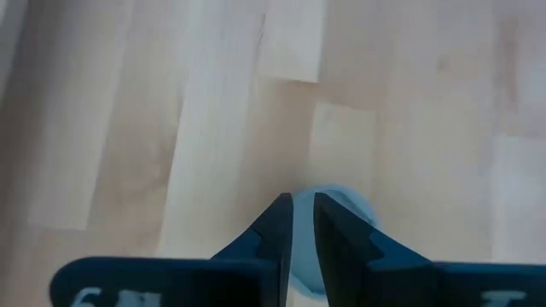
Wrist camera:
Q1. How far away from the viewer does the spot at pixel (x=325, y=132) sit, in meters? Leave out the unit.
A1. 0.197

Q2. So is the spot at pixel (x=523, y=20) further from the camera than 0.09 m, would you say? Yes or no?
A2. Yes.

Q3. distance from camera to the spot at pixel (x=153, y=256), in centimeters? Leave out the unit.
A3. 17.8

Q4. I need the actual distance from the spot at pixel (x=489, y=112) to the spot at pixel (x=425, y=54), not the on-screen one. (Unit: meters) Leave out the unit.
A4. 0.067

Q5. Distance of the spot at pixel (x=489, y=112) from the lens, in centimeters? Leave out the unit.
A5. 21.1

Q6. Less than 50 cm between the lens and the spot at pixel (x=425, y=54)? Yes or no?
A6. Yes.

